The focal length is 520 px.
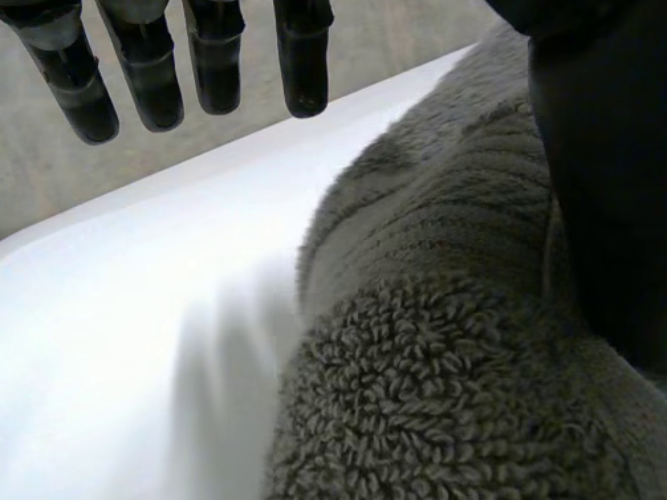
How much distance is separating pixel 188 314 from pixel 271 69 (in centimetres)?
44.1

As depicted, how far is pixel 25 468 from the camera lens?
21.0cm

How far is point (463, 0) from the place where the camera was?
2.148 ft

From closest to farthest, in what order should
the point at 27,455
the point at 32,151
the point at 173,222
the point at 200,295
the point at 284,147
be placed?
the point at 27,455 < the point at 200,295 < the point at 173,222 < the point at 284,147 < the point at 32,151

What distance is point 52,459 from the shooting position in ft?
0.688

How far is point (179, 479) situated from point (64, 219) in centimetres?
52.5

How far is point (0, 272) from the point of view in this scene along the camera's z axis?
50.2 centimetres

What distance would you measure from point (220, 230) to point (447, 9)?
451 millimetres

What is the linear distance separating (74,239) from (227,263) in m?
0.267

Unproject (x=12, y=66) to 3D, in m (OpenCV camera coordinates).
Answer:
(-0.363, -0.207, 0.584)

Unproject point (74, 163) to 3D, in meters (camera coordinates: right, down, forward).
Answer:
(-0.320, -0.107, 0.637)

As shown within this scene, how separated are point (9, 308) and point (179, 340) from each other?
22.0 cm

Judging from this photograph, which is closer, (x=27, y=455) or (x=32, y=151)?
(x=27, y=455)

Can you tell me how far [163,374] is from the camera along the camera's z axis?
237 mm

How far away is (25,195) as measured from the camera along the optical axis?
2.096 ft

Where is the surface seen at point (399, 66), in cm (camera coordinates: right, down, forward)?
(8.3, -23.1, 67.1)

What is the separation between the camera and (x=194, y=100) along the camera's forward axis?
2.079 feet

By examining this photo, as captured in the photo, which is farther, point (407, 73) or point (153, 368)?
point (407, 73)

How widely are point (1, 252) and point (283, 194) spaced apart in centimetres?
38.8

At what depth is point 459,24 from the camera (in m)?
0.666

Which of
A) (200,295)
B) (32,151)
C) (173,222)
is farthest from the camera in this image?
(32,151)

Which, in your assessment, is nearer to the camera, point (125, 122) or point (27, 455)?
point (27, 455)

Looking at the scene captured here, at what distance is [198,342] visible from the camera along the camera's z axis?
0.826 feet
